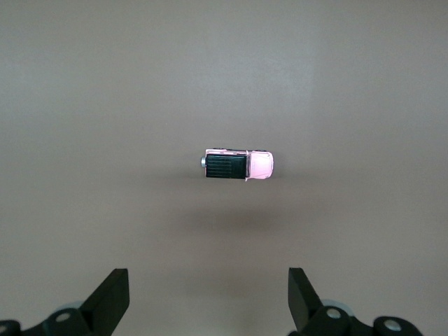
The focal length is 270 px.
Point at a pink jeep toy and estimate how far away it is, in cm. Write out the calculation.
Position in the image: (221, 162)
Opposite edges: (236, 178), (237, 150)
Apparent span = √((237 − 236)² + (178 − 150)²) = 28 px
Actual span ≈ 5.0 cm
Depth = focal length × actual span / apparent span = 270 × 5.0 / 28 = 48.2 cm
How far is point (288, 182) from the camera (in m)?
0.527
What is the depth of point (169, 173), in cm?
53.6
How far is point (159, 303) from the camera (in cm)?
59.0
